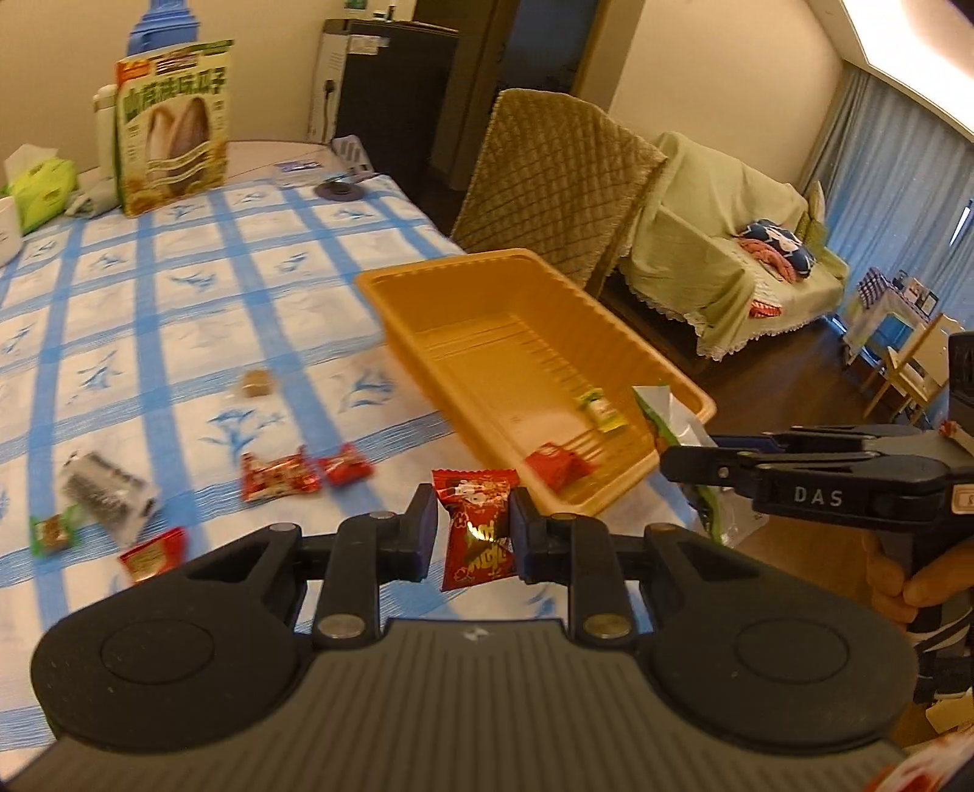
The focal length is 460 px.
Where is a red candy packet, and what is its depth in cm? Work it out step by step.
Pixel: (475, 496)
Edges: (474, 471), (483, 583)
Size in pixels = sqrt((483 - 474)^2 + (583 - 471)^2) = 112 px
Actual size ≈ 3.8 cm
Distance from the camera = focal length * actual size / size in pixels = 460 * 3.8 / 112 = 15.6 cm
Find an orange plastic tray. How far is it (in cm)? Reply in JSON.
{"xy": [498, 339], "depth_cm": 47.0}
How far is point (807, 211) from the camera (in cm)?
298.7
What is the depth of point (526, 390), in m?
0.423
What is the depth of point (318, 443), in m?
0.325
